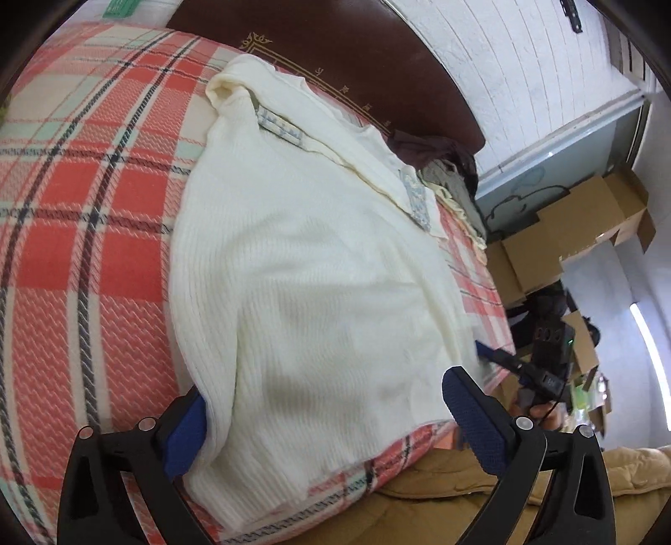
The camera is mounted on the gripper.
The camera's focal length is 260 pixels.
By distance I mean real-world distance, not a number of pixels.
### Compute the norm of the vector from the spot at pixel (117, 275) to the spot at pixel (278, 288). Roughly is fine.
around 94 mm

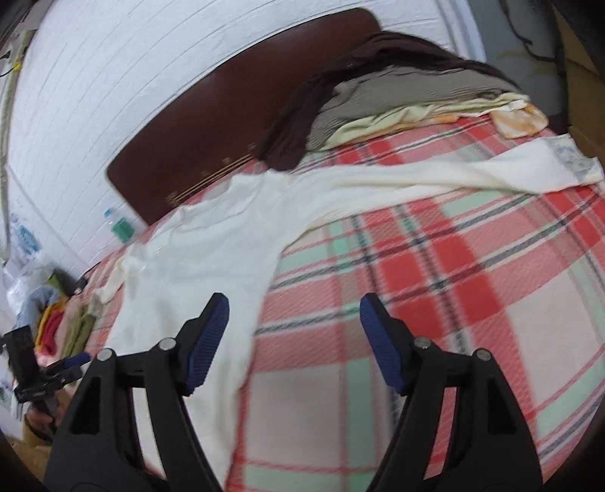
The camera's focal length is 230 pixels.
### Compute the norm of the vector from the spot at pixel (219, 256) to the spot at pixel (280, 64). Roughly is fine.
around 389 mm

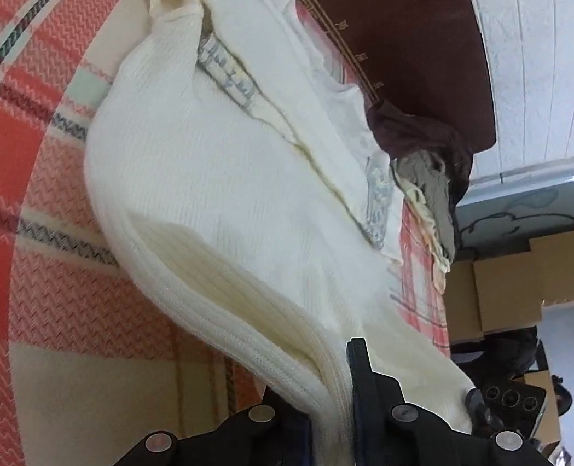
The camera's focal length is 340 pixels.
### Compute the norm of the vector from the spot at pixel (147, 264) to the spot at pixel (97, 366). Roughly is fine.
around 55 mm

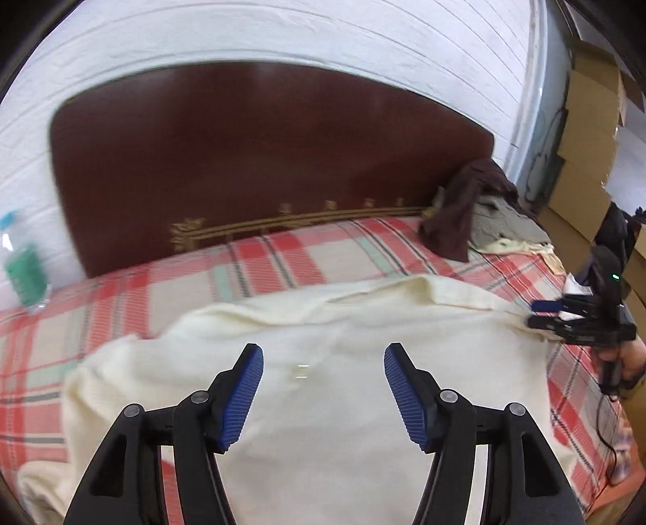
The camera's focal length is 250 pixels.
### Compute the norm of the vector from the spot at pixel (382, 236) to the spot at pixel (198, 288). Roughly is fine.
around 270 mm

